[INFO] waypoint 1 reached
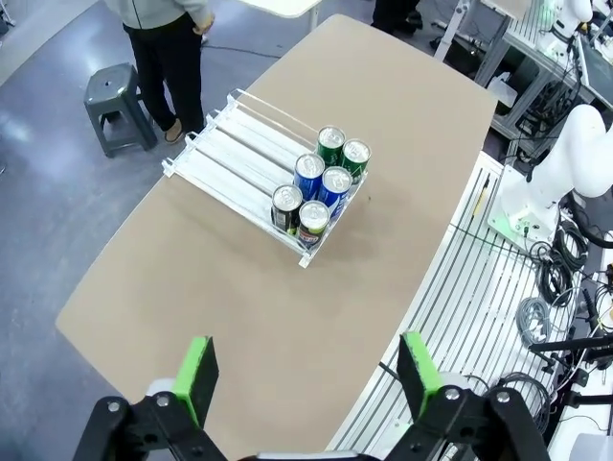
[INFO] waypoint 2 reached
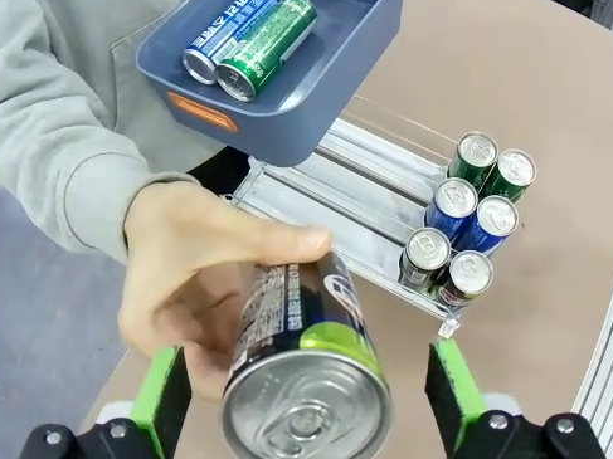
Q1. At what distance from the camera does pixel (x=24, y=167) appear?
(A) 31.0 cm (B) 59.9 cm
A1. (A) 31.0 cm

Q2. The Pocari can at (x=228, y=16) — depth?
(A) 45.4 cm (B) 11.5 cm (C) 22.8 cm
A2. (A) 45.4 cm

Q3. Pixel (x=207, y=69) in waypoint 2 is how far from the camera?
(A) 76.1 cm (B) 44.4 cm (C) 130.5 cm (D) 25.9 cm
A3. (B) 44.4 cm

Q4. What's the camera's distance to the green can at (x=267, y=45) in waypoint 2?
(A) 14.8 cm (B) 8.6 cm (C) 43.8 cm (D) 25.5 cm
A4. (C) 43.8 cm

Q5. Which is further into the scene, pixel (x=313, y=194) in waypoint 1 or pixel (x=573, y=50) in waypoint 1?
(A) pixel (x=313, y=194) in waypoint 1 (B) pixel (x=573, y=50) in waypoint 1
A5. (B) pixel (x=573, y=50) in waypoint 1

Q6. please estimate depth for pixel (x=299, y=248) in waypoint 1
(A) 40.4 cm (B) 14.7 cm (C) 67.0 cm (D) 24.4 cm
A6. (C) 67.0 cm

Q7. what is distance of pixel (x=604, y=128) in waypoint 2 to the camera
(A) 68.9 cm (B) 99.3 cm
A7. (A) 68.9 cm

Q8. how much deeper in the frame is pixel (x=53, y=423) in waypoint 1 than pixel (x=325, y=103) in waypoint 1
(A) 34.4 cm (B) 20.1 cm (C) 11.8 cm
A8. (A) 34.4 cm

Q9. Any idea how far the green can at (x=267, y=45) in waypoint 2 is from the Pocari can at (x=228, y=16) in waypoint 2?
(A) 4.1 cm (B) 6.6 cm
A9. (B) 6.6 cm

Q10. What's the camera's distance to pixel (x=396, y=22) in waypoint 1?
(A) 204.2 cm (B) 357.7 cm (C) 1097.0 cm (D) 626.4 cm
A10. (A) 204.2 cm

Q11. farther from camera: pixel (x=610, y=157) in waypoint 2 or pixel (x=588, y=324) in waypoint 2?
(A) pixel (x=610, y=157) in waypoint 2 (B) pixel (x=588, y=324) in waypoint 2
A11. (A) pixel (x=610, y=157) in waypoint 2

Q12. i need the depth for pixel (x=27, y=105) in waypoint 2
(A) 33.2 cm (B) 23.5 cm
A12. (A) 33.2 cm

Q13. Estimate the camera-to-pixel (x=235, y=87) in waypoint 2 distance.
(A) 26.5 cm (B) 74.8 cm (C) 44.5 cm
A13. (C) 44.5 cm

